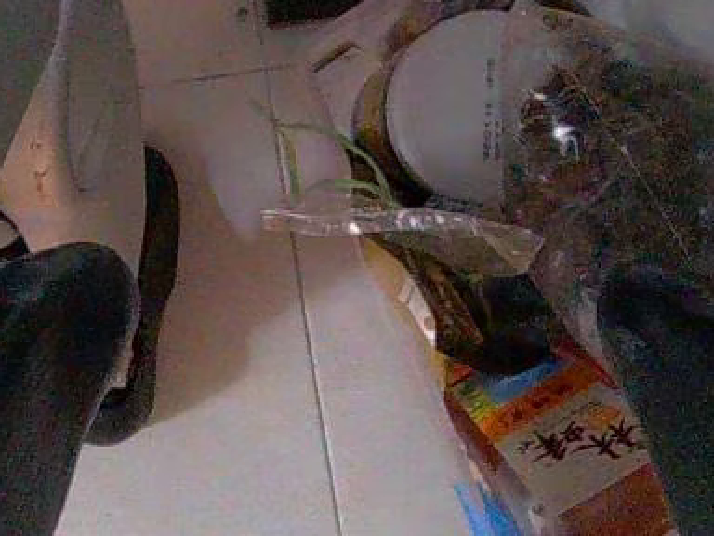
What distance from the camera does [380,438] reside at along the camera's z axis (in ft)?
1.817

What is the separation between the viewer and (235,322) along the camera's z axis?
554 mm

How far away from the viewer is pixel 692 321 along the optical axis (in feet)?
0.282

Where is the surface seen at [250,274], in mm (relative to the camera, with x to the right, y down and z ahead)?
(-79, 4, 556)

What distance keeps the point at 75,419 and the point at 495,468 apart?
29.8 centimetres

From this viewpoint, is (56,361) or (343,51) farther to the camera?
(343,51)

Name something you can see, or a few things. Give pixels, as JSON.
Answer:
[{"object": "white tub", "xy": [443, 114]}, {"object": "plastic bag", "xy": [638, 172]}]

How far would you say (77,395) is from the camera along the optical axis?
0.086m

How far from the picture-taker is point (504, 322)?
0.370 m

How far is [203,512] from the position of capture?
1.792 feet

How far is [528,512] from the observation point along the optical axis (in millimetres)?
336

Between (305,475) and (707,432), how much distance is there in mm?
491

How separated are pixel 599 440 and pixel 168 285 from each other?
33.2 centimetres

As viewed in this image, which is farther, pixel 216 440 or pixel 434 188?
pixel 216 440

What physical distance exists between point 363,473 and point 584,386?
0.246m

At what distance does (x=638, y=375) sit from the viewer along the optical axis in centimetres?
10.0

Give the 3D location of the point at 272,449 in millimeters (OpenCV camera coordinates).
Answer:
(-62, 129, 552)

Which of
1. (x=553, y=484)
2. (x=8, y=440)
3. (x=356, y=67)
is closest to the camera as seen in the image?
(x=8, y=440)
